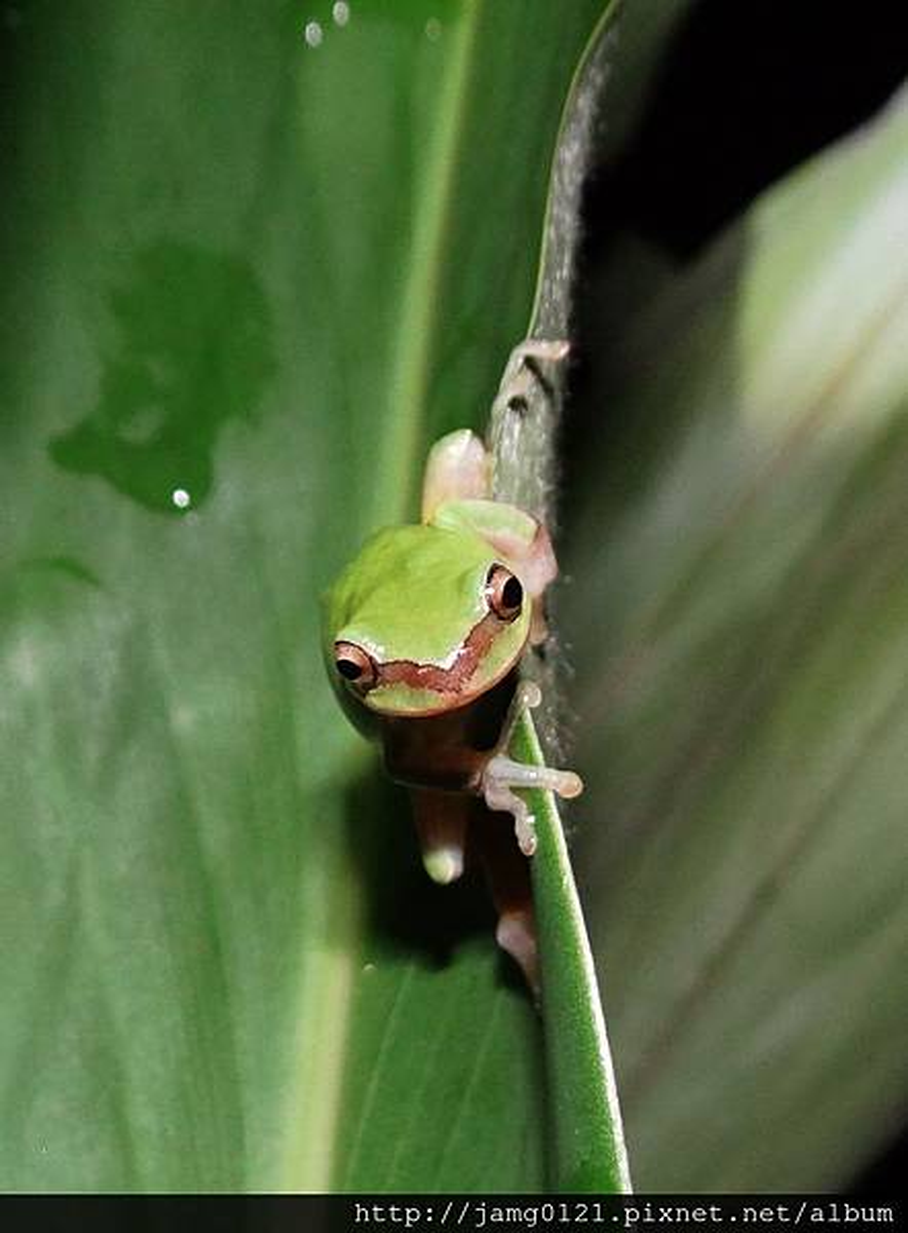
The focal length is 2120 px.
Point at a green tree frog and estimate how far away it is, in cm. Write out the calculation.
Pixel: (452, 670)
Endpoints: (440, 442), (533, 985)
Size in the image = √((533 - 440)² + (985 - 442)²) = 551 px
True size ≈ 3.2 cm
Depth = focal length × true size / size in the image = 2120 × 3.2 / 551 = 12.3 cm
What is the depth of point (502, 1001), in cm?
12.0
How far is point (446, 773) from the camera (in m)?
0.124
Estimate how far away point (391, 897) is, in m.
0.121
